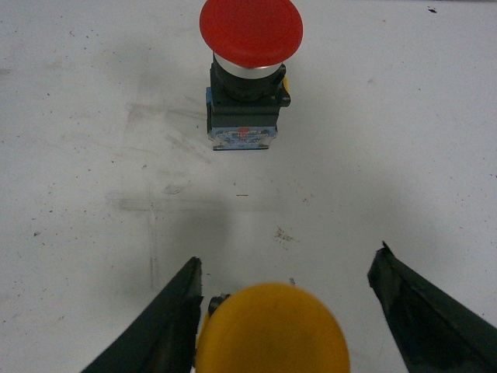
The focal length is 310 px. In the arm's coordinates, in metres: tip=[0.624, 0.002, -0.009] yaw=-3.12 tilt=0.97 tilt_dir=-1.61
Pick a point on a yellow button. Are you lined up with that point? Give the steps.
Yellow button: pixel (272, 330)
Going straight down, the gripper lands at: (255, 285)
Offset right in the image: about -0.004 m
Offset up in the image: about -0.021 m
Image right, in the arm's axes = (cos(yaw), sin(yaw)) = (cos(-3.12), sin(-3.12)) = (-1.000, -0.022)
Image up, in the arm's axes = (-sin(yaw), cos(yaw)) = (0.022, -1.000)
Move = offset right * image right + offset up * image up = -0.004 * (-1.000, -0.022) + (-0.021) * (0.022, -1.000) = (0.004, 0.021) m
Target = tip + move = (0.624, 0.002) + (0.004, 0.021) = (0.628, 0.023) m
Distance to move = sqrt(0.004^2 + 0.021^2) = 0.021 m
Lined up (within 0.02 m)? 0.021 >= 0.02, so no
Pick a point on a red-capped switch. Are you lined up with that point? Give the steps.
Red-capped switch: pixel (250, 27)
Going straight down, the gripper lands at: (255, 285)
Offset right in the image: about -0.010 m
Offset up in the image: about 0.078 m
Image right, in the arm's axes = (cos(yaw), sin(yaw)) = (cos(-3.12), sin(-3.12)) = (-1.000, -0.022)
Image up, in the arm's axes = (-sin(yaw), cos(yaw)) = (0.022, -1.000)
Move = offset right * image right + offset up * image up = -0.010 * (-1.000, -0.022) + 0.078 * (0.022, -1.000) = (0.012, -0.078) m
Target = tip + move = (0.624, 0.002) + (0.012, -0.078) = (0.636, -0.076) m
Distance to move = sqrt(0.012^2 + (-0.078)^2) = 0.079 m
Lined up (within 0.02 m)? 0.079 >= 0.02, so no
